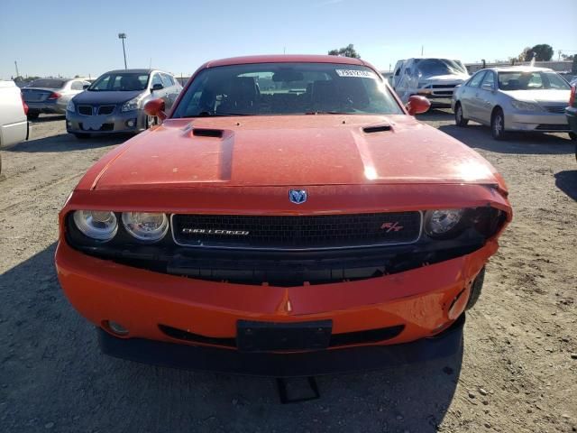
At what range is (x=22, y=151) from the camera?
28.7 ft

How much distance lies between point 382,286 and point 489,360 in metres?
1.03

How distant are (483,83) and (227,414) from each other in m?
10.2

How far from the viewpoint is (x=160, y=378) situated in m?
2.22

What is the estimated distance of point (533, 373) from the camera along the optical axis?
2215 millimetres

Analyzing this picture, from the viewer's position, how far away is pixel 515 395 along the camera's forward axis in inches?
81.2

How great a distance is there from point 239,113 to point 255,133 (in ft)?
2.35

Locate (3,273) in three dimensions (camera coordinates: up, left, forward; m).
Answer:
(-0.42, 2.11, 3.29)

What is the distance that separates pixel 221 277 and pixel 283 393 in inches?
28.2

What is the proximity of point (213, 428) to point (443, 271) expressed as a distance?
117cm

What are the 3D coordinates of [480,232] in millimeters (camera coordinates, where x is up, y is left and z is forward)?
(-69, -834, 1932)

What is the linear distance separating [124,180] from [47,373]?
1160mm

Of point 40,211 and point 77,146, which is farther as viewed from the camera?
point 77,146

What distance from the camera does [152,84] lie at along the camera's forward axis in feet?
34.1

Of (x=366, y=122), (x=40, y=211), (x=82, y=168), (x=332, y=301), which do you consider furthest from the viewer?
(x=82, y=168)

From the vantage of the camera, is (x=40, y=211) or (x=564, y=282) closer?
(x=564, y=282)

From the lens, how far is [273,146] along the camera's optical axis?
2.13 metres

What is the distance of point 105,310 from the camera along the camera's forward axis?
1811 mm

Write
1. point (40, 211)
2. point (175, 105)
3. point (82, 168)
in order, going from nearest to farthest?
point (175, 105), point (40, 211), point (82, 168)

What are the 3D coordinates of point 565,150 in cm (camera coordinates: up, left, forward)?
(122, -510, 816)

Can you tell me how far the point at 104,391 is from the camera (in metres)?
2.12

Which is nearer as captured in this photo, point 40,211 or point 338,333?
point 338,333

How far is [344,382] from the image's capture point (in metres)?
2.17
